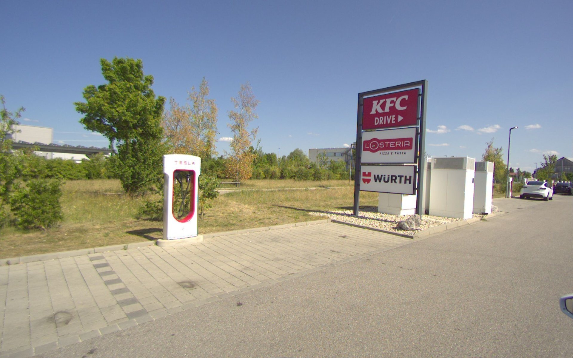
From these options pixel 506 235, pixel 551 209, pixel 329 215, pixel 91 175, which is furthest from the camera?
pixel 91 175

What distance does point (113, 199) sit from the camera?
1044 cm

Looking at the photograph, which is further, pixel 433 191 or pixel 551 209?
pixel 551 209

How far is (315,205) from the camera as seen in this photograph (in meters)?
13.2

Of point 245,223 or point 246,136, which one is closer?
point 245,223

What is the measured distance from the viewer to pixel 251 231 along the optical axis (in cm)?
761

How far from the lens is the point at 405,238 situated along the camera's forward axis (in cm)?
757

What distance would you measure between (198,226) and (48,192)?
3381 mm

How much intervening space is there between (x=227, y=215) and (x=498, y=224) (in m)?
9.32

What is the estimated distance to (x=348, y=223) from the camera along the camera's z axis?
30.4 ft

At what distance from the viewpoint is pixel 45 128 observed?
54487 mm

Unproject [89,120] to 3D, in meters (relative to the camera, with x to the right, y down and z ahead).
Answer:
(-6.88, -2.02, 10.17)

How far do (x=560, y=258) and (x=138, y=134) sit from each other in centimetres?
1328

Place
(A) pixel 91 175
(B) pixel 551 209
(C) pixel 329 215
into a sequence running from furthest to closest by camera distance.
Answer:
(A) pixel 91 175
(B) pixel 551 209
(C) pixel 329 215

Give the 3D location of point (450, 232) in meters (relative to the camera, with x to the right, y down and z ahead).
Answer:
(4.72, 1.44, 8.59)

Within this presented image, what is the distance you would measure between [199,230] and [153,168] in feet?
18.6

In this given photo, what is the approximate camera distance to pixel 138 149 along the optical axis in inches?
445

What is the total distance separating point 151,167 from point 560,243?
42.9 ft

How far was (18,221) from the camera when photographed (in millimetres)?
6238

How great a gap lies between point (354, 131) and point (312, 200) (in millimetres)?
5441

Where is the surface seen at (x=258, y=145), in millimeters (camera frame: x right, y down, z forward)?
(-4114, -4751, 40452)

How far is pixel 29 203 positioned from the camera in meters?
6.26

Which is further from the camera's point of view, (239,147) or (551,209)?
(239,147)
